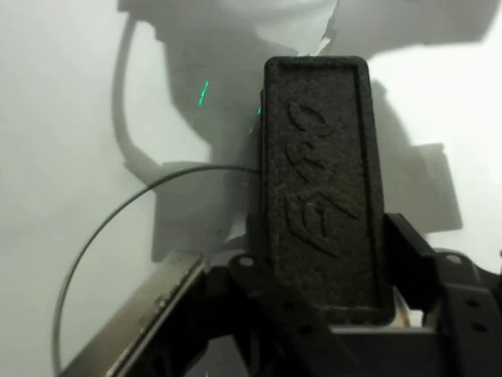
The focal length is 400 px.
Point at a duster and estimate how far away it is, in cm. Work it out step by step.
Pixel: (320, 182)
Edge pixels: (260, 195), (381, 185)
Span in pixels = sqrt((381 - 260)^2 + (195 - 185)^2) = 121 px
Physical span ≈ 4.8 cm
Depth = focal length * physical span / span in pixels = 400 * 4.8 / 121 = 15.9 cm
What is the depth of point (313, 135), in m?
0.168
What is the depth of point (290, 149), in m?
0.165
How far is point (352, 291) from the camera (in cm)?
14.6
